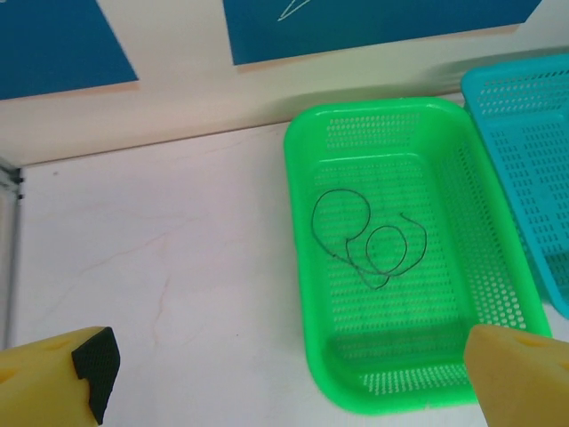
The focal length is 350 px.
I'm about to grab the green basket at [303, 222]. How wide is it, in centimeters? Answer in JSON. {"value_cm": 26}
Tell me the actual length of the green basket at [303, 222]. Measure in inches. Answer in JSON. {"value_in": 15}
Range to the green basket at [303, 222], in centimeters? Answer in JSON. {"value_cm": 42}
